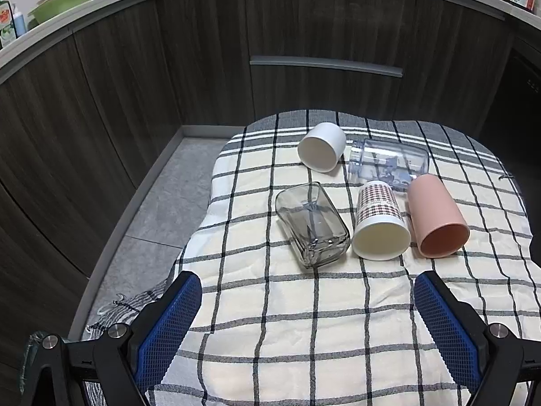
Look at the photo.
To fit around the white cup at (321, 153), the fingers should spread 84 mm.
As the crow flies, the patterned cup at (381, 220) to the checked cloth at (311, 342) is 159 mm.
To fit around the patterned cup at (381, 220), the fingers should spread 63 mm.
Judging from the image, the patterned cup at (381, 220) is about 102 mm long.
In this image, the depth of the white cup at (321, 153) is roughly 429 mm.
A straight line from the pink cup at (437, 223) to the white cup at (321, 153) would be 207 mm long.
